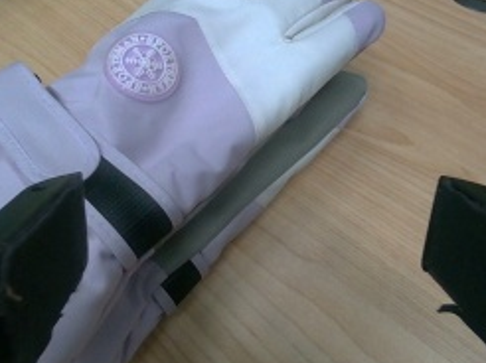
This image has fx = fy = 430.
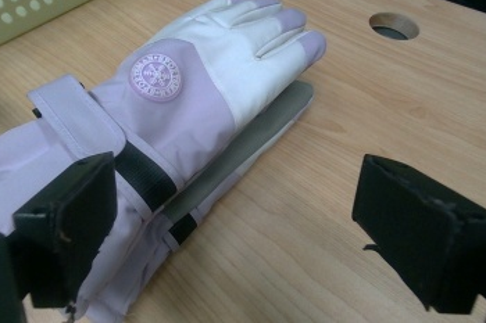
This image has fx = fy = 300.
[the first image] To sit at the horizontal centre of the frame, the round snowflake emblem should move right.
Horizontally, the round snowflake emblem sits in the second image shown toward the left.
